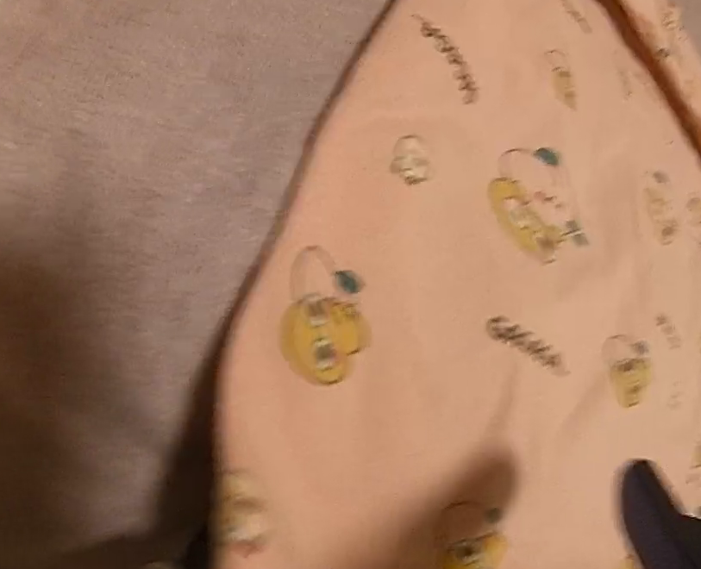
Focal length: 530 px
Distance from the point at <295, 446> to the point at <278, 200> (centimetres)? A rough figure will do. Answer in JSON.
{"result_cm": 5}
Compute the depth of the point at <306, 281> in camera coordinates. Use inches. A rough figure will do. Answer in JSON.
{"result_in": 4}
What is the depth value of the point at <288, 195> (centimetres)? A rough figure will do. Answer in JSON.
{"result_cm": 11}
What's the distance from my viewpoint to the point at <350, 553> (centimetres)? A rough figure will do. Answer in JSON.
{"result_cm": 10}
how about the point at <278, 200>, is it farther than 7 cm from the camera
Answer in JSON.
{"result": true}
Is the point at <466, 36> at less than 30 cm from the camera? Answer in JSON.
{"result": true}
